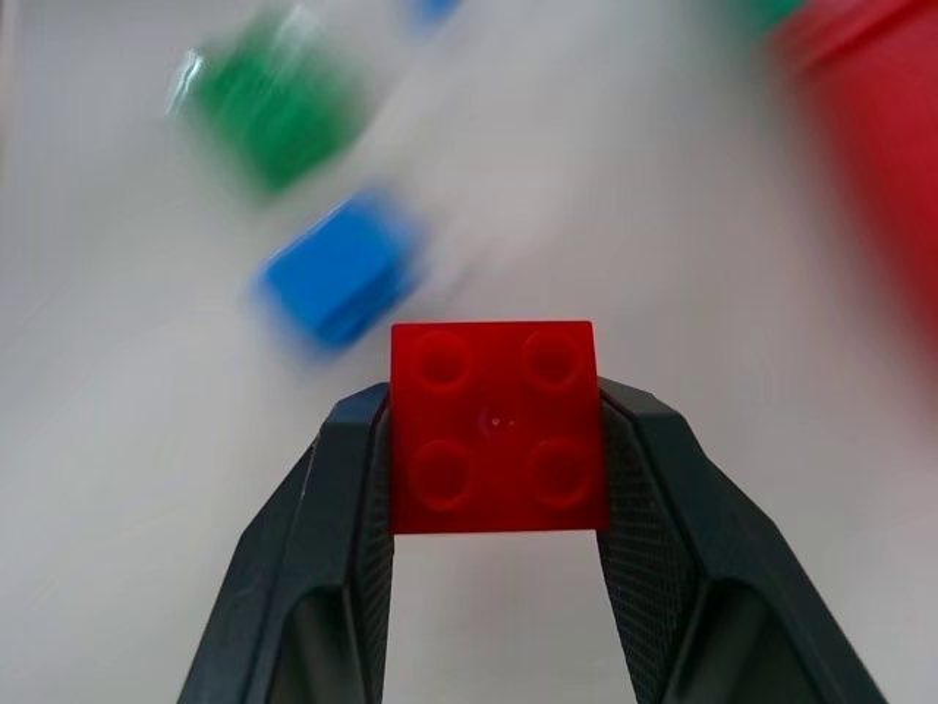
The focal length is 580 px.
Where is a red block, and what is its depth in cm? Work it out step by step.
Pixel: (497, 426)
Endpoints: (495, 321), (499, 531)
Span in pixels = √((499 - 495)² + (531 - 321)²) = 210 px
True span ≈ 3.0 cm
Distance from the camera = focal length × true span / span in pixels = 580 × 3.0 / 210 = 8.3 cm
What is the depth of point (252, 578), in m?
0.060
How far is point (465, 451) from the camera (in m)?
0.083
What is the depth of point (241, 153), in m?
0.162
